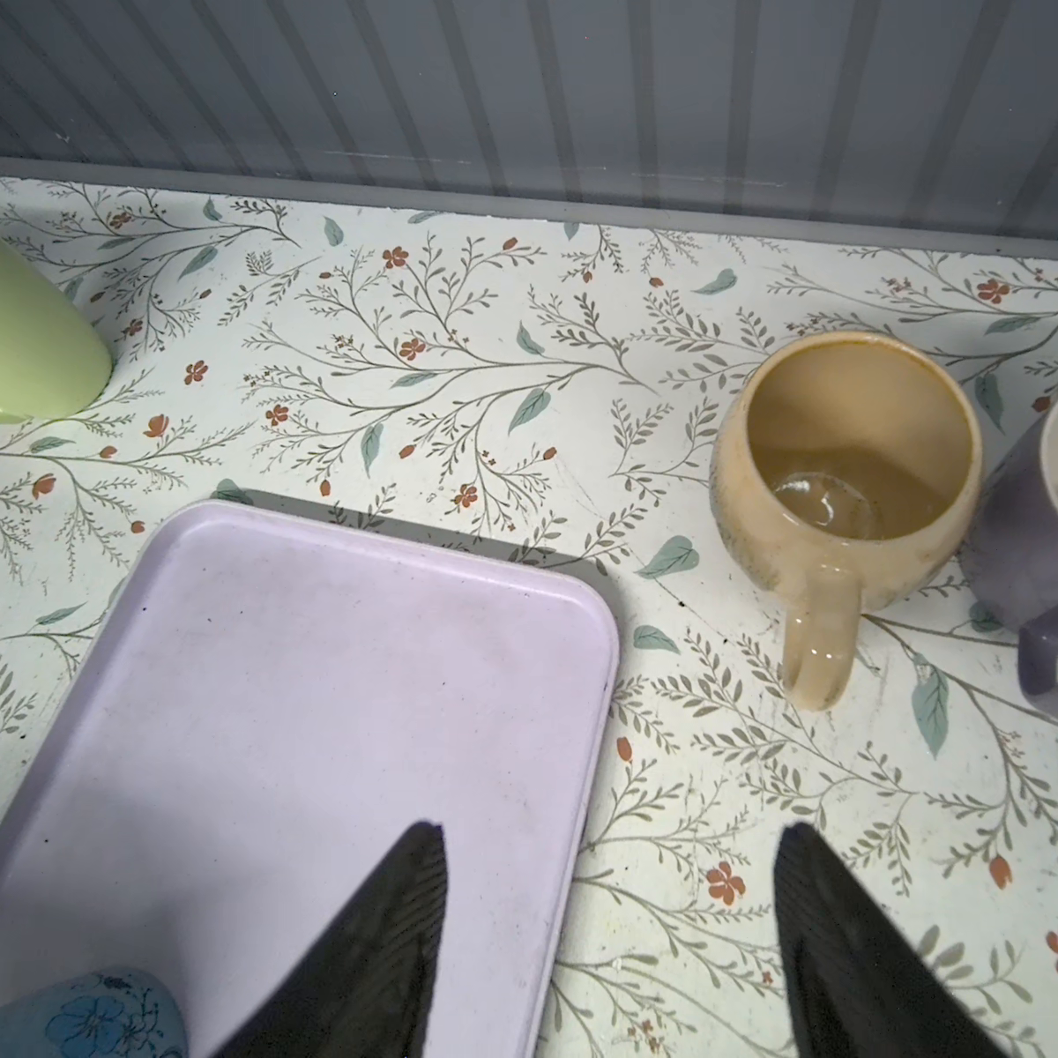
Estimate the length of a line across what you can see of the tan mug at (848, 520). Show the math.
True span ≈ 8.9 cm
Opposite edges: (724, 422), (925, 581)
Apparent span = √((925 − 724)² + (581 − 422)²) = 256 px
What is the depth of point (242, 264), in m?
0.416
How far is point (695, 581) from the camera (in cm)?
29.2
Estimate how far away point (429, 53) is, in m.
0.361
